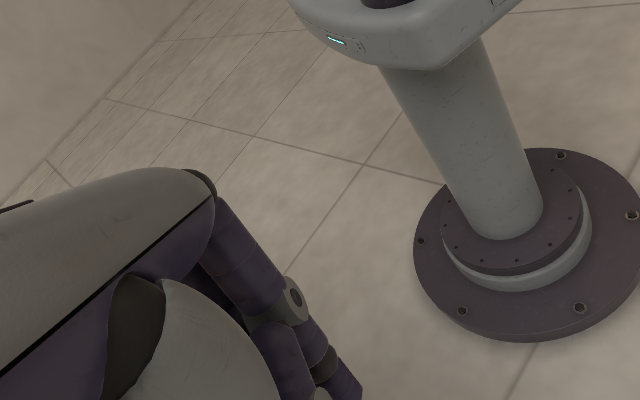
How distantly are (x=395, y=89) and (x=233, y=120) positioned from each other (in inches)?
73.03

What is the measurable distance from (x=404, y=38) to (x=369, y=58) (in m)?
0.087

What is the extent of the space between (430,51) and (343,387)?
0.413m

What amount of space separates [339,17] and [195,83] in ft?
9.400

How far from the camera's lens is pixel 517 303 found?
100.5cm

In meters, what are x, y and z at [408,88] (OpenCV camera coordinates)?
(0.145, -0.183, 0.732)

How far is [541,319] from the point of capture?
3.140ft

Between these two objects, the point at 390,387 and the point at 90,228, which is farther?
the point at 390,387

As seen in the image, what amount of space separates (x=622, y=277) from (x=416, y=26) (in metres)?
0.770

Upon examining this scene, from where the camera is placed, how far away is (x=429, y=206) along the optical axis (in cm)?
130.8

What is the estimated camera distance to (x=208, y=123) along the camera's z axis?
2.656 meters

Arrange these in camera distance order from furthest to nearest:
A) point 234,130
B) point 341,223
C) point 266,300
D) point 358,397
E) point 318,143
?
point 234,130
point 318,143
point 341,223
point 358,397
point 266,300

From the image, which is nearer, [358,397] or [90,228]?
[90,228]

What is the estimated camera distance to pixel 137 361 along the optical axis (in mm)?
74

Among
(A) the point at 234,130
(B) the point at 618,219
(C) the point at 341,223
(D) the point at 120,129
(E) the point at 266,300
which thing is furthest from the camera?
(D) the point at 120,129

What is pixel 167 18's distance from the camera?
15.151 feet

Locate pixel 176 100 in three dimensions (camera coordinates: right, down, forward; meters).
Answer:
(-1.030, -0.715, 3.209)

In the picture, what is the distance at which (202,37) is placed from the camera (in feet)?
12.471

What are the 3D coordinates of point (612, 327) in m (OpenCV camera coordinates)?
(0.601, 0.262, 0.918)

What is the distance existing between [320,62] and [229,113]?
618 millimetres

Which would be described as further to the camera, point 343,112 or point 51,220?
point 343,112

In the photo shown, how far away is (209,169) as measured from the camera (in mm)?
2300

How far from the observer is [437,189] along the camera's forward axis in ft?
4.563
